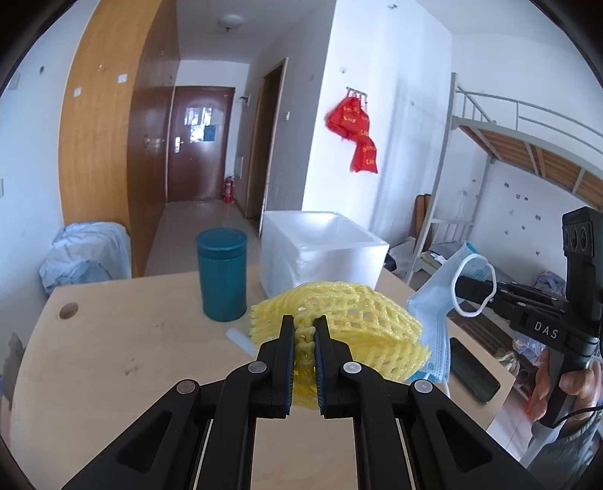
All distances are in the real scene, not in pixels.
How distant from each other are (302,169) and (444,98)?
1.934 meters

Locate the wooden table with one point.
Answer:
(113, 358)

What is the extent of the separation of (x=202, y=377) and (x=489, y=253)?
8.034ft

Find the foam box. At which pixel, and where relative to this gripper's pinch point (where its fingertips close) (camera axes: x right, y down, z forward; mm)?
(320, 249), offset (25, -52, 188)

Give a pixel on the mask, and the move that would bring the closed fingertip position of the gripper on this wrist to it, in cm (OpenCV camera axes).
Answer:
[437,302], offset (12.3, 0.2, 5.3)

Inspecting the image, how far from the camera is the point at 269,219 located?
0.405 meters

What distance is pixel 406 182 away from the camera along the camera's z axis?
203.6 cm

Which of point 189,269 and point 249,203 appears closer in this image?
point 189,269

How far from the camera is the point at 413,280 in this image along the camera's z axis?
1.892m

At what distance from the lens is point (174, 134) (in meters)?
2.905

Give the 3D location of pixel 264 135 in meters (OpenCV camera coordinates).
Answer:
(-0.476, -1.579, 2.555)

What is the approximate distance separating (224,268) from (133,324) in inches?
8.27

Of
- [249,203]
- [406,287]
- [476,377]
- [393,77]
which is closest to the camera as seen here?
[476,377]

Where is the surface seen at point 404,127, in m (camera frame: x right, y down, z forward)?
(0.935, -1.230, 1.714)

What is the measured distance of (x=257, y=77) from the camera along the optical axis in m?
2.405

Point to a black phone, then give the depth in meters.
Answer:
(473,371), 0.307 meters

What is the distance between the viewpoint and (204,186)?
3.584 meters

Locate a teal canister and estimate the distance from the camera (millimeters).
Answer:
(222,275), 342 millimeters

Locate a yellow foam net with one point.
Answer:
(339, 324)

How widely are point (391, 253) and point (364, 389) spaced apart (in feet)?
7.031

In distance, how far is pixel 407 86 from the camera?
1.488 metres

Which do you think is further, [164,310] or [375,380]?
[164,310]

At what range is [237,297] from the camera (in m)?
0.377
